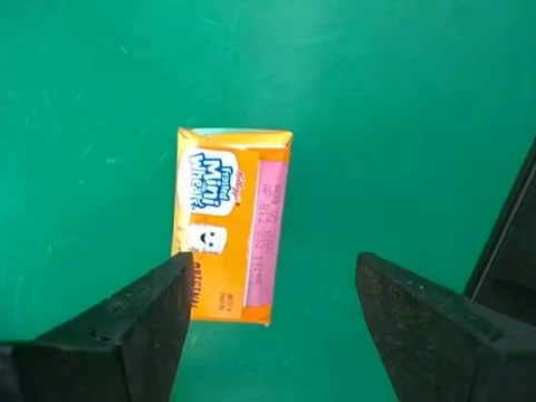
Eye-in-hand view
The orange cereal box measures 3.8cm across.
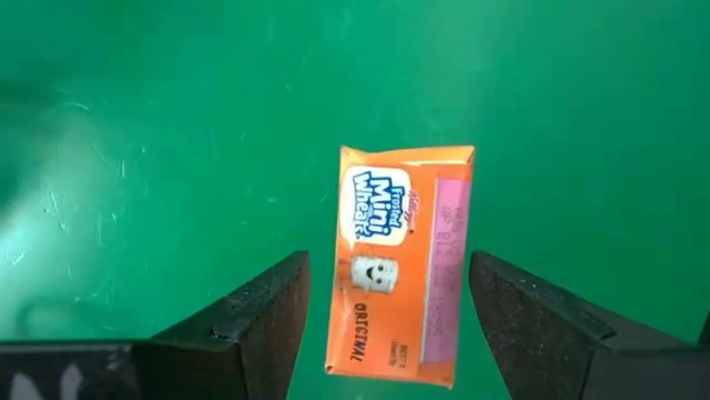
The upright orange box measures 3.8cm across.
